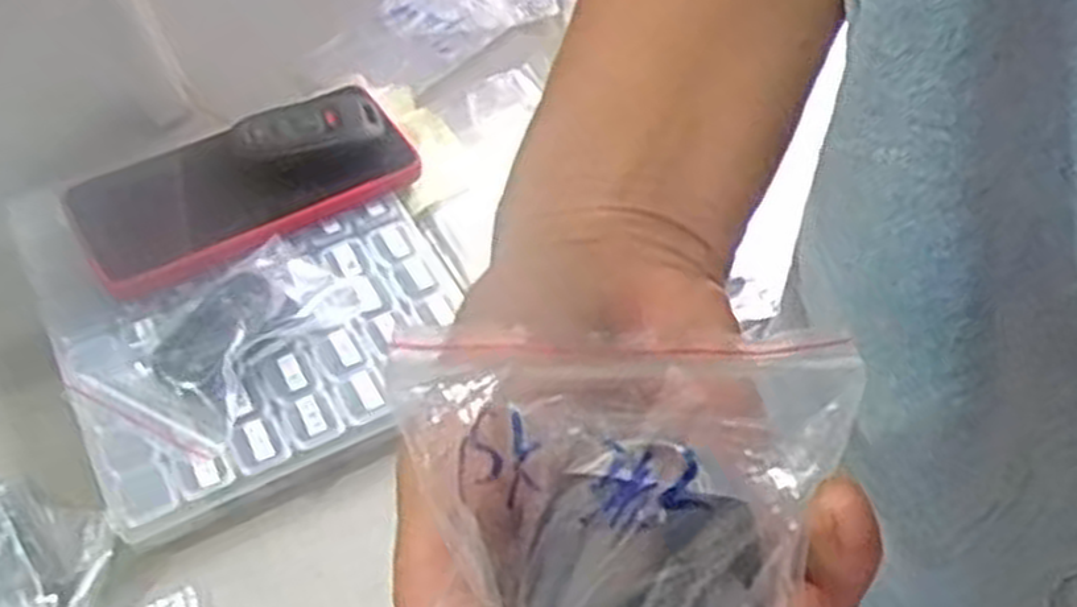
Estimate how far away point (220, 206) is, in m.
0.50
